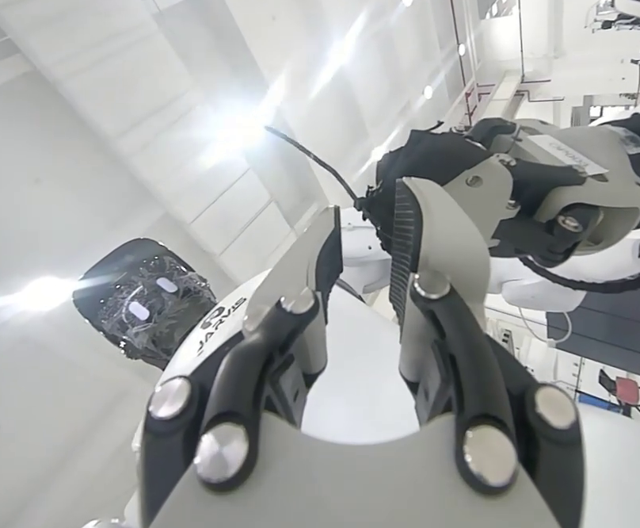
Quick sanity check: the point at (289, 18) more than 2 m out from the camera?
=> yes
If you measured from the camera, would the point at (71, 511) or the point at (50, 24) be closer?
=> the point at (50, 24)
Which is the closer of the two, the point at (271, 403) or the point at (348, 86)?
=> the point at (271, 403)
What distance is the point at (170, 191) from the camera at in m? No need to be exact.
=> about 3.8 m
What depth would a depth sensor at the camera report for the point at (32, 247) in m? No need to be exact.
=> about 3.6 m
how far apart the point at (289, 18) and the point at (271, 403)
Give it in m. No need to be exact.
=> about 4.9 m
